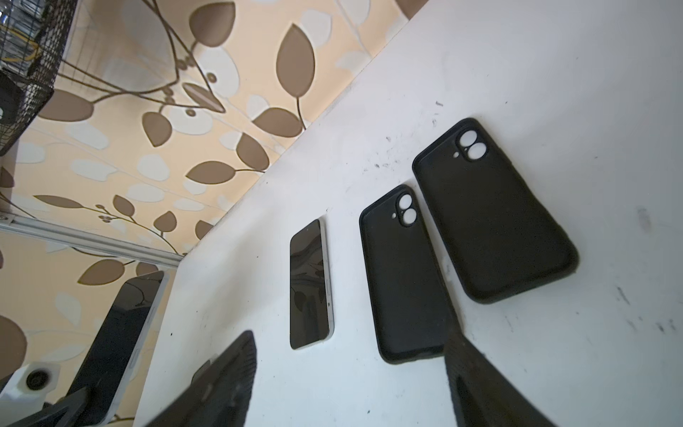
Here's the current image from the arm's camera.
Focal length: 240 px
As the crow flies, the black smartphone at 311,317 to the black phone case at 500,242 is twenty-one centimetres.
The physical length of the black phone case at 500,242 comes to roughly fifteen centimetres.
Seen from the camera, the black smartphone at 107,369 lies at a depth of twenty-five centimetres.
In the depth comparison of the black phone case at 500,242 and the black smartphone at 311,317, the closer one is the black phone case.
